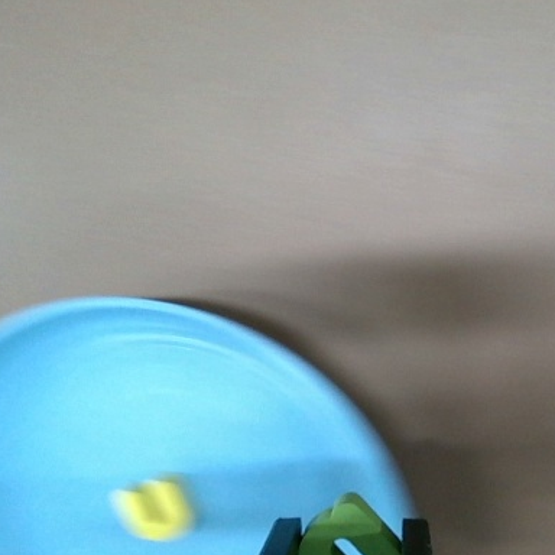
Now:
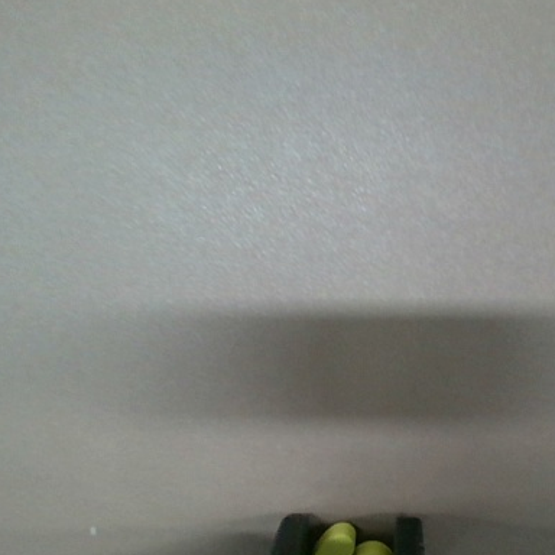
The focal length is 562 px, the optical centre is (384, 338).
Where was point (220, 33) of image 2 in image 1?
out of view
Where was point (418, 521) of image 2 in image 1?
on the gripper
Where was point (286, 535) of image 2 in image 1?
on the gripper
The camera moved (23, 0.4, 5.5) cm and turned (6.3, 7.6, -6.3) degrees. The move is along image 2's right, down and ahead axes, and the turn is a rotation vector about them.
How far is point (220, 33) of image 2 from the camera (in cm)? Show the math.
In image 1: out of view, so can't triangulate
Depth by eye ≈ 14.1 cm
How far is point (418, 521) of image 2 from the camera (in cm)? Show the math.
In image 1: it moves with the camera, so can't triangulate
Depth by eye ≈ 15.5 cm
